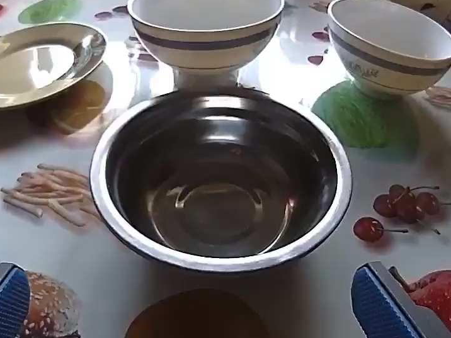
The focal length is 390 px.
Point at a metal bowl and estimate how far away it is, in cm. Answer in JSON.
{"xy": [236, 181], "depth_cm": 22.4}
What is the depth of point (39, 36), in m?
0.358
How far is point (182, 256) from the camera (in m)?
0.148
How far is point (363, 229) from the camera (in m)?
0.201
